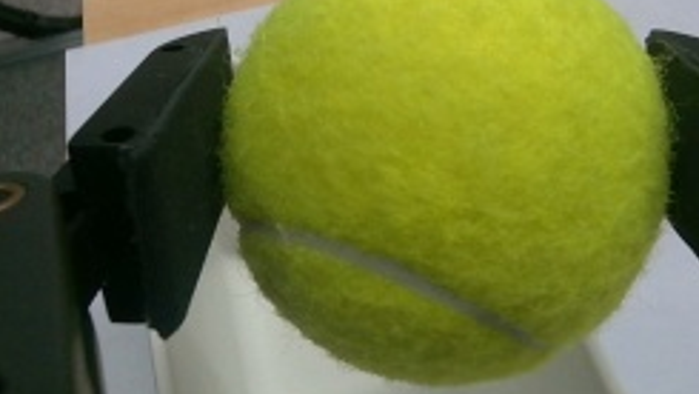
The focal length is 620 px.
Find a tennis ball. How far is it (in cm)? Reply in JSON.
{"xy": [449, 129], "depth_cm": 7.9}
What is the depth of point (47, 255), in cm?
6.3
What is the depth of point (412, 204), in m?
0.080
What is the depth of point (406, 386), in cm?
21.9
